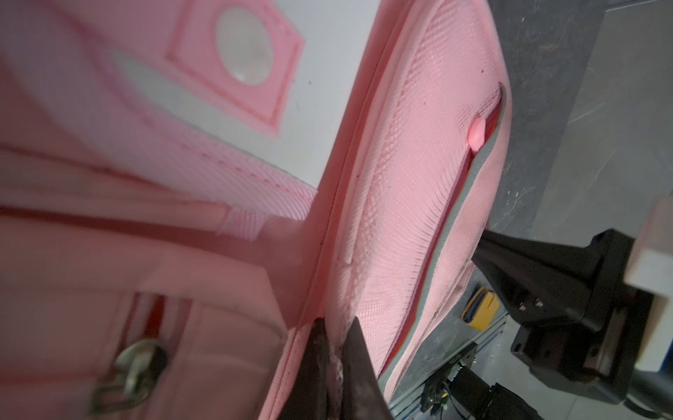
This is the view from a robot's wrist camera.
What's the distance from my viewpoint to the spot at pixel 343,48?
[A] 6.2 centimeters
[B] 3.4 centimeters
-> A
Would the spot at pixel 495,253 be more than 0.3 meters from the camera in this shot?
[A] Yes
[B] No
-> B
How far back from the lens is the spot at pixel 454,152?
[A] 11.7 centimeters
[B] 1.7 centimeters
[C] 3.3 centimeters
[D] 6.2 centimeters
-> A
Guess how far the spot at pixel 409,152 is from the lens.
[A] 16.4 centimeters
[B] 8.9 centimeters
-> B
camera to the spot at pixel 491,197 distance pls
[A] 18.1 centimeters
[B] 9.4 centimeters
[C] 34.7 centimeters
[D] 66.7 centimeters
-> A
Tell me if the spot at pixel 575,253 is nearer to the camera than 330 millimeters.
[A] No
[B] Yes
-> B
